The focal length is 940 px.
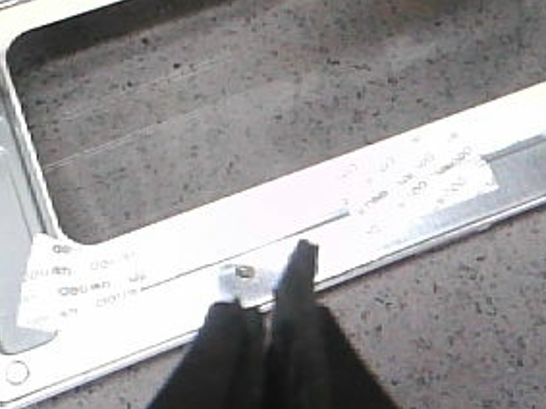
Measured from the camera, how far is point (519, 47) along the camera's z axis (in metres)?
0.375

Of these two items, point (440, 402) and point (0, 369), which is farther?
point (440, 402)

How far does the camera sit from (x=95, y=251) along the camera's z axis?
0.306 metres

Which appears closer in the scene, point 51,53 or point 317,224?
point 317,224

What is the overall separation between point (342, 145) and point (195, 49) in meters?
0.073

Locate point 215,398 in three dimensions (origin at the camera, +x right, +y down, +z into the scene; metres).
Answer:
(-0.006, 0.019, 0.095)

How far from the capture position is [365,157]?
0.319 meters

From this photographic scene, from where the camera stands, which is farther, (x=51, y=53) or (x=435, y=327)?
(x=51, y=53)

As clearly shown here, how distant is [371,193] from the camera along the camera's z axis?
1.023ft

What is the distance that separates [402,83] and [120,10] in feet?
0.393

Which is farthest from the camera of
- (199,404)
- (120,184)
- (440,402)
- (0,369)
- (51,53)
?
(51,53)

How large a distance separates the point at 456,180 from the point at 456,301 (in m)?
0.047

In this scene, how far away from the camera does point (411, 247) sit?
12.07 inches

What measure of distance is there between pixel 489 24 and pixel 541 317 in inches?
4.85

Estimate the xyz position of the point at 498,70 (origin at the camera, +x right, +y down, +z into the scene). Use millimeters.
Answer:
(89, -53, 371)

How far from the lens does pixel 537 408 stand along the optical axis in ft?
1.041

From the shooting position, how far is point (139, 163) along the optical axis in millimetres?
359

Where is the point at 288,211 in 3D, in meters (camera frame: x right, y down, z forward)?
(0.005, 0.002, 0.311)

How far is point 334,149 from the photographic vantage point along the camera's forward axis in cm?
35.9

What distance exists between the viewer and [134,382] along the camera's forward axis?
0.324 m

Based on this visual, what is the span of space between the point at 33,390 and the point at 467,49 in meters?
0.209

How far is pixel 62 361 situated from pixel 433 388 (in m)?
0.122

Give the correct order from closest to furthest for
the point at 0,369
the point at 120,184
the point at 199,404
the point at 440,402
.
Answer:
the point at 199,404 → the point at 0,369 → the point at 440,402 → the point at 120,184
